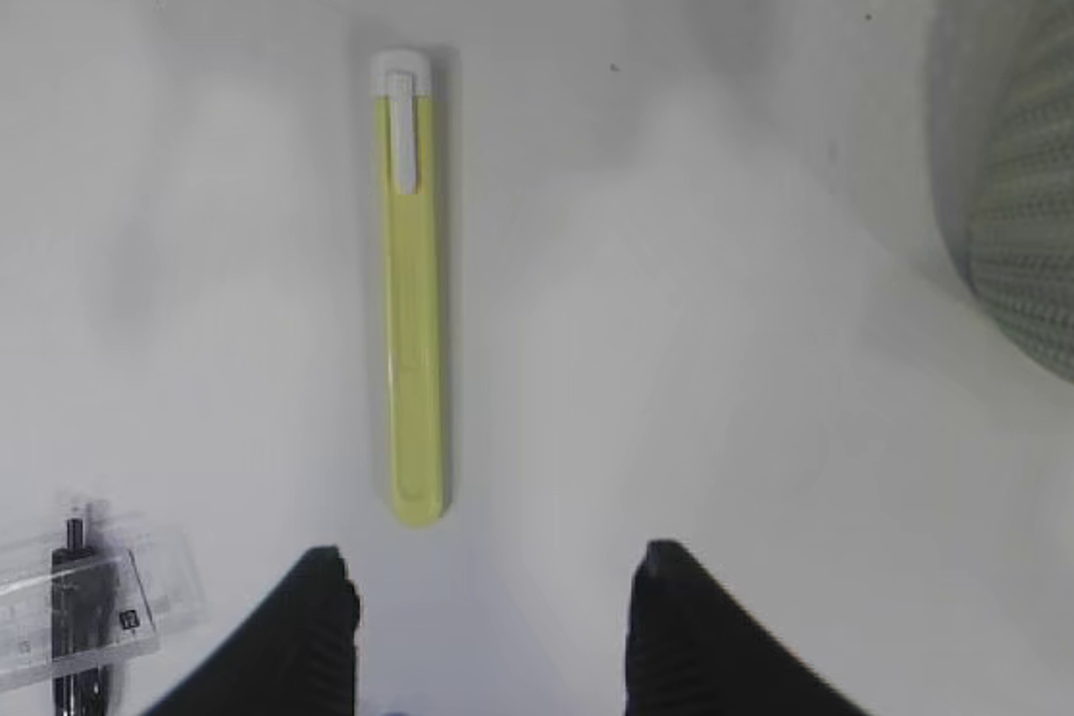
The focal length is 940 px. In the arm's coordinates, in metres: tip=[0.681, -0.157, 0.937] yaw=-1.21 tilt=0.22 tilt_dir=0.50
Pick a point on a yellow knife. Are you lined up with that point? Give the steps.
Yellow knife: at (410, 283)
Spot straight below the gripper: (492, 360)
Offset right in the picture ≈ -0.022 m
Offset up in the picture ≈ 0.022 m
Picture right, in the arm's axes = (cos(yaw), sin(yaw)) = (cos(-1.21), sin(-1.21)) = (0.353, -0.936)
Picture up, in the arm's axes = (-sin(yaw), cos(yaw)) = (0.936, 0.353)
Move = offset right · picture right + offset up · picture up = -0.022 · (0.353, -0.936) + 0.022 · (0.936, 0.353) = (0.013, 0.028) m
New position = tip + move = (0.681, -0.157) + (0.013, 0.028) = (0.694, -0.129) m
Length of the move = √(0.013² + 0.028²) = 0.031 m
Lined up (within 0.02 m)? 0.031 ≥ 0.02, so no
